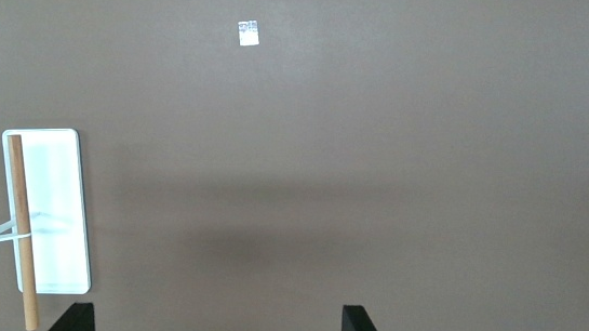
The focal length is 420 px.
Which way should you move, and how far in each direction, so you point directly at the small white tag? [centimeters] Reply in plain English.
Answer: Correction is 1.3 centimeters right and 19.5 centimeters up.
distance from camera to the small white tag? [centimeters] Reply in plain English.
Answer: Around 54.3 centimeters.
